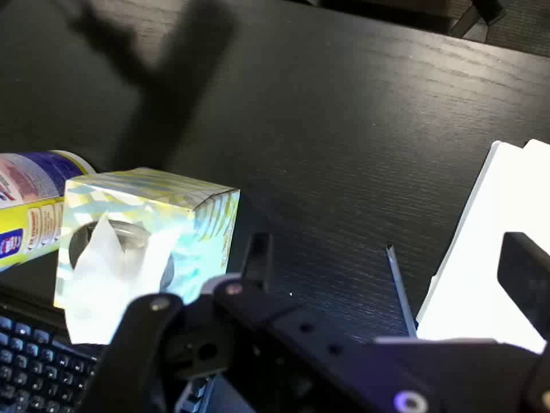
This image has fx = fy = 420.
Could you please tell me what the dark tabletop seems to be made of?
It seems to be made of dark wood or a wood-effect material.
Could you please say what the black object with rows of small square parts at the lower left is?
It is a computer keyboard.
Where along the depth axis is the spot at (255,289), counting from the camera? [metres] Number only.
0.118
Estimate, in the real 3D scene, the distance from the white box at (510,199) to the spot at (246,85). [metres] Number only.
0.297
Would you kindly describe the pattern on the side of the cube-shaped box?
Yellow and pale blue streaks
So how far is the thin dark stick at (400,289) from the spot at (103,24)? [metres] Number only.
0.426
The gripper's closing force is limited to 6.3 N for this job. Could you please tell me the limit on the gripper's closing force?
The gripper's closing force is limited to 6.3 N.
